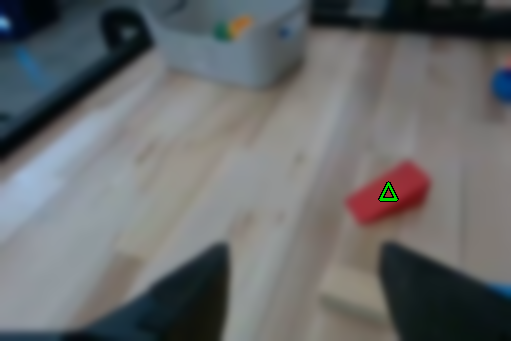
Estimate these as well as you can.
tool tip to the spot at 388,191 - 20.4 centimeters
